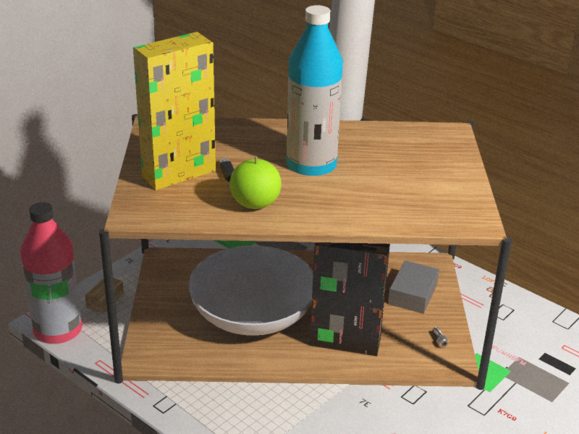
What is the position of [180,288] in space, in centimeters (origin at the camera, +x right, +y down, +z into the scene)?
(-16.3, 10.7, 146.9)

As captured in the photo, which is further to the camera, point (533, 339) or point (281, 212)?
point (533, 339)

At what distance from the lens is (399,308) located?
1442 millimetres

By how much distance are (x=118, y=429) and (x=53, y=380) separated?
300 millimetres

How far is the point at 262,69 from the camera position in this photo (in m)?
4.215

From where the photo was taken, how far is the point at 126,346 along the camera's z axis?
1360 millimetres

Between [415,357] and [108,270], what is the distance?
17.40 inches

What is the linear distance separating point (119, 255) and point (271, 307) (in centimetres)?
68.3

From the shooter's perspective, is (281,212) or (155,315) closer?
(281,212)

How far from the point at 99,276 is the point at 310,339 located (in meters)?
0.360

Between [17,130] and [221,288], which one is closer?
[221,288]

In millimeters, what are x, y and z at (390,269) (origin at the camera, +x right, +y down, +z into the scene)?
(157, 81, 1520)

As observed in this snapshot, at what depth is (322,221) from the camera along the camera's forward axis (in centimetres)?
120.8

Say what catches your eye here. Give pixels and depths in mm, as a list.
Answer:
- box [175, 108]: 1212 mm
- bowl [252, 289]: 1462 mm

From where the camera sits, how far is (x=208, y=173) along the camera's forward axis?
129.3 cm

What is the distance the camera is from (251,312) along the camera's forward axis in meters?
1.419

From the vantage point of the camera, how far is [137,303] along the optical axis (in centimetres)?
143.7

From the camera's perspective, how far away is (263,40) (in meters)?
4.465
